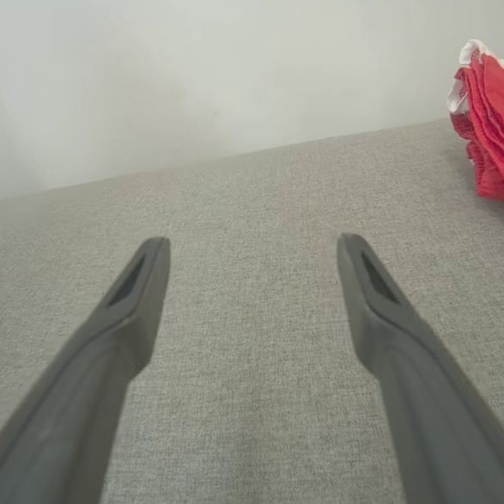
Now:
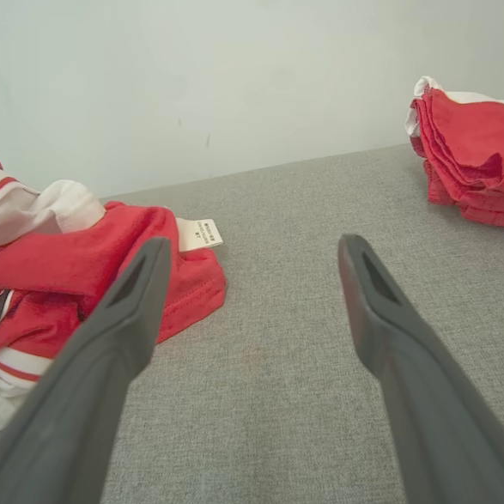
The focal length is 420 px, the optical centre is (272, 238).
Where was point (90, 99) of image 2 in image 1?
[79, 69]
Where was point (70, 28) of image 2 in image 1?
out of view
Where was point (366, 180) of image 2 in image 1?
[395, 166]
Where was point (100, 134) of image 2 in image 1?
[91, 109]
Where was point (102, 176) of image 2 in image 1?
[95, 156]
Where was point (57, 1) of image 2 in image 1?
out of view
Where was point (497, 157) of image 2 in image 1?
out of view
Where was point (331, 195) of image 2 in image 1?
[355, 183]
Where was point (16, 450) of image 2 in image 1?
on the gripper
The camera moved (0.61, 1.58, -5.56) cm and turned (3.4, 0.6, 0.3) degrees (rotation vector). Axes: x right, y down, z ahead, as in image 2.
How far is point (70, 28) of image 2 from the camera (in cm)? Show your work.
Same point in image 1: out of view, so can't triangulate
Depth by eye: about 55.4 cm
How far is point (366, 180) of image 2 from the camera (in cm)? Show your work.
Same point in image 1: (395, 166)
Lens distortion: small
With the camera's turn undone = (395, 166) rotated by (-3.4, -0.6, -0.3) degrees = (389, 191)
Disparity in x = 389 - 366 = 23 px
Pixels from centre = 389 - 272 = 117 px
Depth = (focal length * move right - pixels from centre * move ahead) / disparity = (420 * 0.61 - 117 * (-5.56)) / 23 = (256.2 - (-650.52)) / 23 = 906.72 / 23 = 39.4 cm
